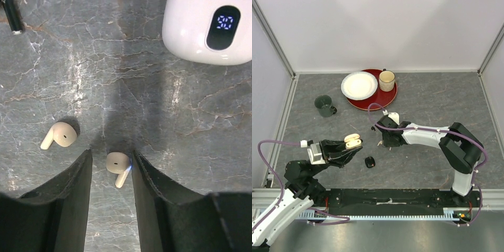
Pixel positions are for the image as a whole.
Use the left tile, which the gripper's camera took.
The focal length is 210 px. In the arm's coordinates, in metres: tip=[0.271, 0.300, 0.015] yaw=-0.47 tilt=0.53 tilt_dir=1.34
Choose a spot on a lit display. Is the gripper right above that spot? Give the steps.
Lit display: at (217, 29)
Spot straight below the gripper: (112, 155)
Gap right in the picture ≈ 0.054 m
Gap up in the picture ≈ 0.080 m
Picture right, in the arm's axes = (cos(yaw), sin(yaw)) = (cos(-0.47), sin(-0.47)) = (0.892, -0.453)
Picture up, in the arm's axes = (-sin(yaw), cos(yaw)) = (0.453, 0.892)
Move = gap right × picture right + gap up × picture up = 0.054 × (0.892, -0.453) + 0.080 × (0.453, 0.892) = (0.084, 0.047) m
Goal = tip + move = (0.271, 0.300) + (0.084, 0.047) = (0.355, 0.347) m
Distance to move = √(0.084² + 0.047²) = 0.096 m
Lined up (within 0.02 m)? 0.096 ≥ 0.02, so no
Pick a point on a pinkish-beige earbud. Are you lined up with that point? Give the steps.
Pinkish-beige earbud: at (117, 165)
Spot straight below the gripper: (112, 155)
Gap right in the picture ≈ 0.005 m
Gap up in the picture ≈ -0.008 m
Picture right, in the arm's axes = (cos(yaw), sin(yaw)) = (cos(-0.47), sin(-0.47)) = (0.892, -0.453)
Picture up, in the arm's axes = (-sin(yaw), cos(yaw)) = (0.453, 0.892)
Move = gap right × picture right + gap up × picture up = 0.005 × (0.892, -0.453) + (-0.008) × (0.453, 0.892) = (0.001, -0.009) m
Goal = tip + move = (0.271, 0.300) + (0.001, -0.009) = (0.272, 0.291) m
Distance to move = √(0.001² + (-0.009)²) = 0.009 m
Lined up (within 0.02 m)? 0.009 < 0.02, so yes
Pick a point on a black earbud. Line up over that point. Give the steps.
Black earbud: at (10, 13)
Spot straight below the gripper: (112, 155)
Gap right in the picture ≈ -0.060 m
Gap up in the picture ≈ 0.092 m
Picture right, in the arm's axes = (cos(yaw), sin(yaw)) = (cos(-0.47), sin(-0.47)) = (0.892, -0.453)
Picture up, in the arm's axes = (-sin(yaw), cos(yaw)) = (0.453, 0.892)
Move = gap right × picture right + gap up × picture up = -0.060 × (0.892, -0.453) + 0.092 × (0.453, 0.892) = (-0.012, 0.109) m
Goal = tip + move = (0.271, 0.300) + (-0.012, 0.109) = (0.259, 0.409) m
Distance to move = √((-0.012)² + 0.109²) = 0.110 m
Lined up to begin with (within 0.02 m)? 0.110 ≥ 0.02, so no
